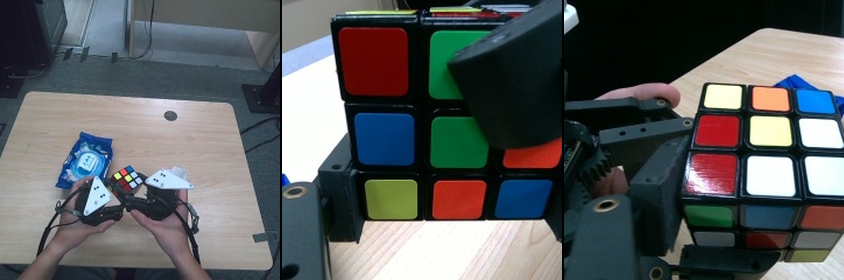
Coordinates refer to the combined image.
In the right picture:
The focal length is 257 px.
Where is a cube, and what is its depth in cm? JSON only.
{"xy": [771, 144], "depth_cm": 8.3}
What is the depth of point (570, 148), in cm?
10.9
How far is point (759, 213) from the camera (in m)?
0.075
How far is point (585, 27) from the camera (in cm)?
75.0
